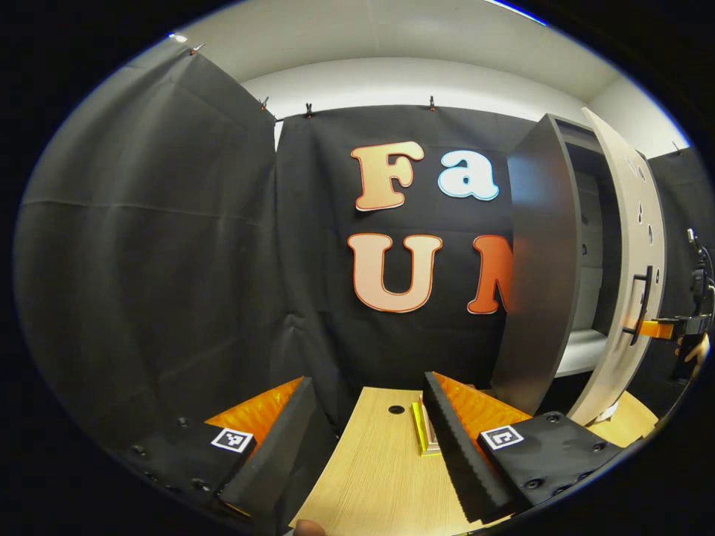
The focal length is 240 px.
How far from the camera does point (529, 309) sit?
1.658 feet

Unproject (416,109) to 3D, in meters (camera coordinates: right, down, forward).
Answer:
(0.264, -0.838, 0.845)

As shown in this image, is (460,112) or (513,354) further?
(460,112)

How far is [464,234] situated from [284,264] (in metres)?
0.717

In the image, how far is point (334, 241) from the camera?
0.940 metres

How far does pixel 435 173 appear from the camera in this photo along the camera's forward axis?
0.826 metres

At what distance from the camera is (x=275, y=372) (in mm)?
776

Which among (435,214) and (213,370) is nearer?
(213,370)

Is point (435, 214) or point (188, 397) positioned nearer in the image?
point (188, 397)

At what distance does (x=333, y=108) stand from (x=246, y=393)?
4.685ft

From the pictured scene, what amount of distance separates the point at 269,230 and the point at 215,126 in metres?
0.516

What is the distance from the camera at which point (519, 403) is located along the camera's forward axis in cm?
42.8

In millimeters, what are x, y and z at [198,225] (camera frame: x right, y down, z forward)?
(-408, -125, 504)

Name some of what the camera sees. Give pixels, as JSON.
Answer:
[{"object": "black handle", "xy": [643, 311]}, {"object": "table", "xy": [375, 476]}]

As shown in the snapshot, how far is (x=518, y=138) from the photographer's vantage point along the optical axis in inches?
29.16

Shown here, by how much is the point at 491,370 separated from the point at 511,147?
43.54 inches

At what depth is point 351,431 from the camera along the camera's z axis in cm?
58.4

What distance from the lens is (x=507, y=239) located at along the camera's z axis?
769mm
